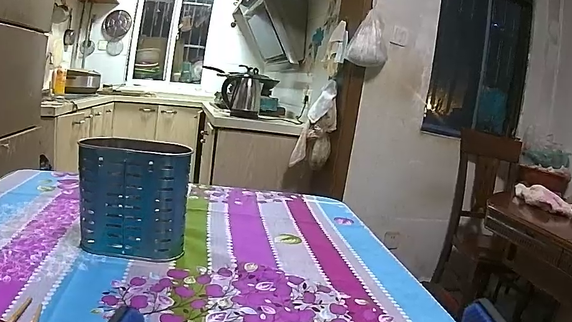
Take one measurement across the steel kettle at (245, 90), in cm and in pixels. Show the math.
Actual span ≈ 21.2 cm
Endpoints: (221, 87), (261, 93)
Apparent span = √((261 − 221)² + (93 − 87)²) = 40 px
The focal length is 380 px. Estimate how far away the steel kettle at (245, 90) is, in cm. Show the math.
Distance from the camera = focal length × actual span / apparent span = 380 × 21.2 / 40 = 201.4 cm
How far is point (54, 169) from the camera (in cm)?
160.3
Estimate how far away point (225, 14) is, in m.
3.359
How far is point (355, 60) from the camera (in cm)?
154.3
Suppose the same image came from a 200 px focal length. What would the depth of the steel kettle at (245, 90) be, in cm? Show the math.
Distance from the camera = focal length × actual span / apparent span = 200 × 21.2 / 40 = 106.0 cm
